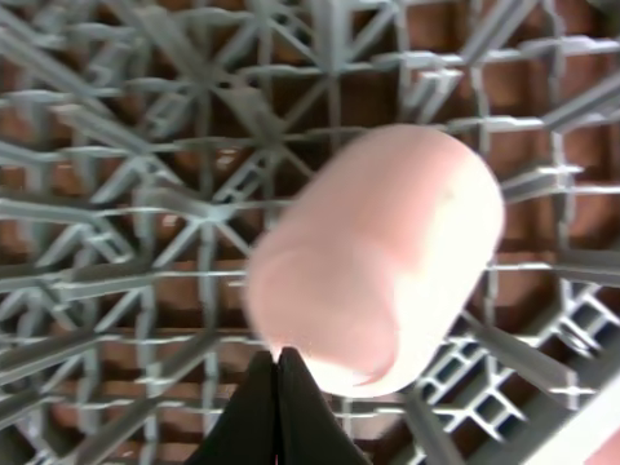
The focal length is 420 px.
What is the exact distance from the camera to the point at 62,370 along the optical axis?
239 mm

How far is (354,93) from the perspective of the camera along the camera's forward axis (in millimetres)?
244

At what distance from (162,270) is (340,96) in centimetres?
14.5

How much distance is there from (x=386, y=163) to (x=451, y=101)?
0.126m

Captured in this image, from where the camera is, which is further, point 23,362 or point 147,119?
point 147,119

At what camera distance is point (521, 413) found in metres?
0.227

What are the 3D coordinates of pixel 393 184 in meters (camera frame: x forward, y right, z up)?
(0.136, 0.026, 0.015)

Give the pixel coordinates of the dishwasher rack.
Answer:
(51, 194)

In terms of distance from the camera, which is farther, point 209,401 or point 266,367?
point 209,401

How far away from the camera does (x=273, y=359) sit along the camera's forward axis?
0.284 feet

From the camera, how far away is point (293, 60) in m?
0.242

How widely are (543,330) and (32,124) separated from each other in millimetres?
320

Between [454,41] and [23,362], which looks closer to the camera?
[23,362]

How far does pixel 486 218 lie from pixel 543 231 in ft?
0.380

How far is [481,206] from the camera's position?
0.146m

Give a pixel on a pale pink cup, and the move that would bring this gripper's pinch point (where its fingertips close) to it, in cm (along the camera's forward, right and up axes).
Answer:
(381,258), offset (2.5, 3.0, 2.7)

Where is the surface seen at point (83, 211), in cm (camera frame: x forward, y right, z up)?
(22.9, -13.1, 1.2)

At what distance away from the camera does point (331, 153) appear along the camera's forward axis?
238 mm

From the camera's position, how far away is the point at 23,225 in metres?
0.250
